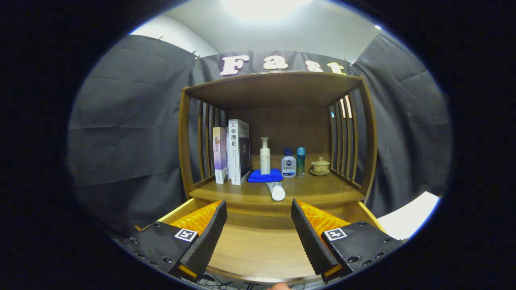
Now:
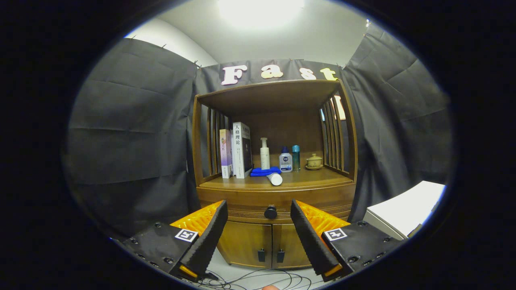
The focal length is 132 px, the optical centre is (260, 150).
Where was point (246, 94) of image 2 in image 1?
[245, 85]
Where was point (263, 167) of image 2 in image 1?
[262, 171]
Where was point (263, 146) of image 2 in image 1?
[264, 146]
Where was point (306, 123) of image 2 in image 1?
[314, 121]
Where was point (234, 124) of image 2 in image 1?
[230, 121]
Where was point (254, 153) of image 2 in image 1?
[254, 153]
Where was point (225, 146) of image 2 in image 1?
[219, 147]
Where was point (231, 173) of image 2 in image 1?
[226, 177]
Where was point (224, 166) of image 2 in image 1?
[218, 170]
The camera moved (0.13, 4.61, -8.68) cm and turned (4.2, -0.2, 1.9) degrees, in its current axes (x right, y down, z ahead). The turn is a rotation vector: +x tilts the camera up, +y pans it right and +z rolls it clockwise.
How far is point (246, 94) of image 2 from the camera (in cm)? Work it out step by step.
In image 1: (245, 85)
Lens distortion: too large to triangulate
Estimated depth ≈ 47.1 cm
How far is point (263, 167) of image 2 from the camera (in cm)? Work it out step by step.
In image 1: (262, 171)
Lens distortion: small
Without the rotation = (262, 171) rotated by (-4.2, 0.2, -1.9) degrees = (263, 181)
Disparity in y = 181 - 167 = 14 px
Pixels from centre = 181 - 150 = 31 px
Depth = (focal length · move down - pixels from centre · move ahead) / disparity = (132 · 4.61 - 31 · (-8.68)) / 14 = (608.52 - (-269.08)) / 14 = 877.6 / 14 = 62.7 cm
